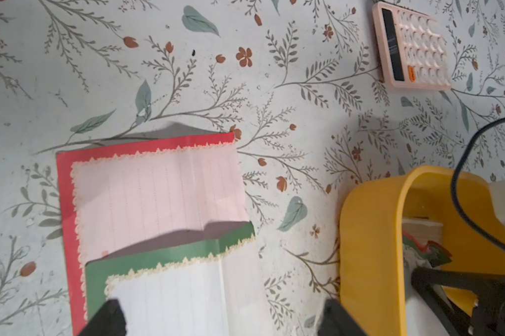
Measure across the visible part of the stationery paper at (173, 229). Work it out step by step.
True size: about 12.0 cm
Edges: (64, 243), (247, 221)
Size in the image = sqrt((247 - 64)^2 + (243 - 221)^2) = 184 px
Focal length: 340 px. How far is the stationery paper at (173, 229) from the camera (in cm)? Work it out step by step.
Depth = focal length * true size / size in the image = 340 * 12.0 / 184 = 22.2 cm
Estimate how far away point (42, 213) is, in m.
0.183
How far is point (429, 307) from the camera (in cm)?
29.5
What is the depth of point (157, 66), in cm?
23.0
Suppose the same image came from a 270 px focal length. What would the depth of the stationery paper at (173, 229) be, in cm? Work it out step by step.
Depth = focal length * true size / size in the image = 270 * 12.0 / 184 = 17.6 cm
